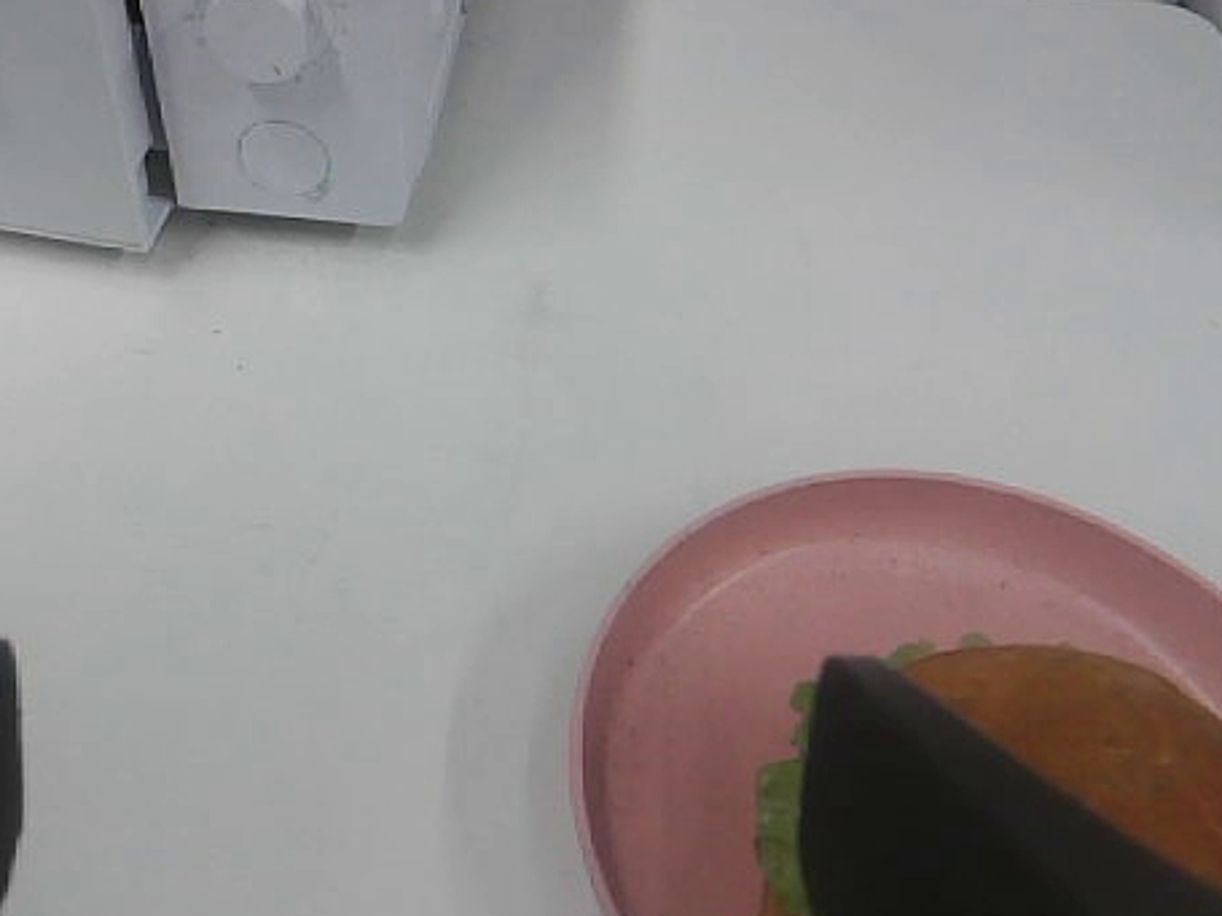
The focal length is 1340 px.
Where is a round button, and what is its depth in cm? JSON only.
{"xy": [283, 159], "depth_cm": 50.5}
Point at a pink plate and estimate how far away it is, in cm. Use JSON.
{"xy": [804, 573], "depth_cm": 40.5}
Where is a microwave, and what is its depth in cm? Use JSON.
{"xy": [68, 17], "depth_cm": 46.5}
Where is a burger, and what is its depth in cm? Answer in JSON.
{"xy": [1089, 721], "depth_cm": 28.1}
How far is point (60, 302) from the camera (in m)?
0.508
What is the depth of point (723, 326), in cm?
49.2
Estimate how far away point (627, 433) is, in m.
0.456
